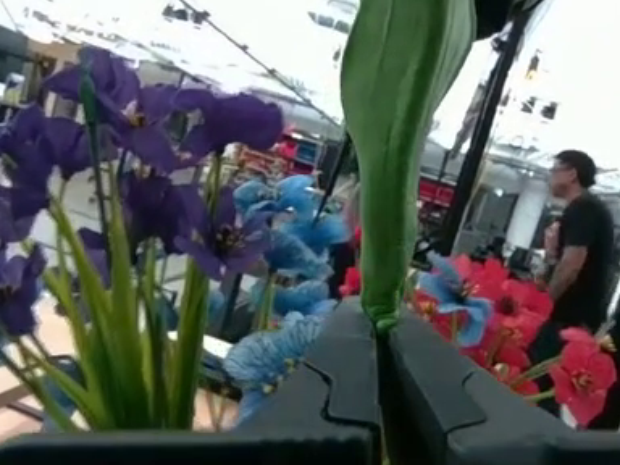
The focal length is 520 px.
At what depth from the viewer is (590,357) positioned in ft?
0.739

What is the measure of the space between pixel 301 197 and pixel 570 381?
14.4cm

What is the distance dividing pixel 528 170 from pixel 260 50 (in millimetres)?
2789

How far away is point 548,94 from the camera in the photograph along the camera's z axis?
4.406 metres

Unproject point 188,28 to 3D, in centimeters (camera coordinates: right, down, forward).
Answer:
(-119.0, -200.4, 518.8)

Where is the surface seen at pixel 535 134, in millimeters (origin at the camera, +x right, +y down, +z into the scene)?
(1969, -852, 4478)

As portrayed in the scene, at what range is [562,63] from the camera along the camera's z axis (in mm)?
4350

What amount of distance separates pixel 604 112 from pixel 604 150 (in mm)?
327

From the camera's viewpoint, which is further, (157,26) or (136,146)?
(157,26)

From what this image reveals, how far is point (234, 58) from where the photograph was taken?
5241mm

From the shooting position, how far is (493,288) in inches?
11.30

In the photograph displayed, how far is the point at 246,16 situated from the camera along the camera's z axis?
5.117 m

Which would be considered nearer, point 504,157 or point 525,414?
point 525,414

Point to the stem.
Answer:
(402, 120)

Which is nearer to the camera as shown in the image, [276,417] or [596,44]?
[276,417]

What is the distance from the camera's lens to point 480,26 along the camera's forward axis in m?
0.419

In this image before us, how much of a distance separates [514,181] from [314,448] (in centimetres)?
496.7

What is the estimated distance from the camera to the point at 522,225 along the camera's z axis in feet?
15.058
